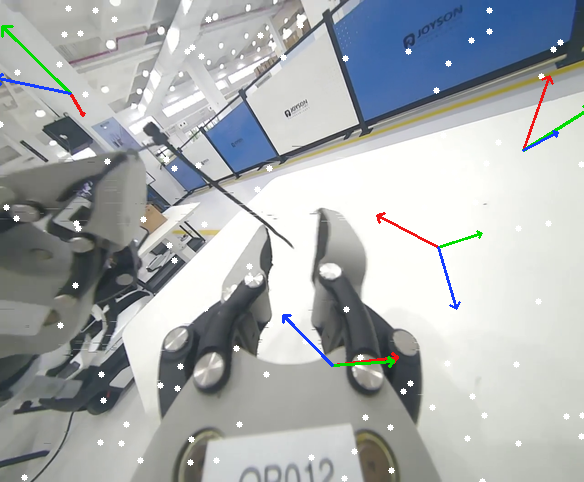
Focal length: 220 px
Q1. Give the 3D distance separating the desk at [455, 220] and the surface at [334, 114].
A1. 2516 mm

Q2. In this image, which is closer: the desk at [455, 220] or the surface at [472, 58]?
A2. the desk at [455, 220]

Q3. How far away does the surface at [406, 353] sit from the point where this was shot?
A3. 65 mm

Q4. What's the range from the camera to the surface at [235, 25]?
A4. 4749 mm

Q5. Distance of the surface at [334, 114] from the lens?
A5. 2359 mm

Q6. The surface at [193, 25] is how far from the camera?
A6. 4086 mm

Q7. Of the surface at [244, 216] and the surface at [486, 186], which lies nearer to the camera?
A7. the surface at [486, 186]

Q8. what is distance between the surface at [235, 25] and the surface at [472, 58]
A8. 5444 mm

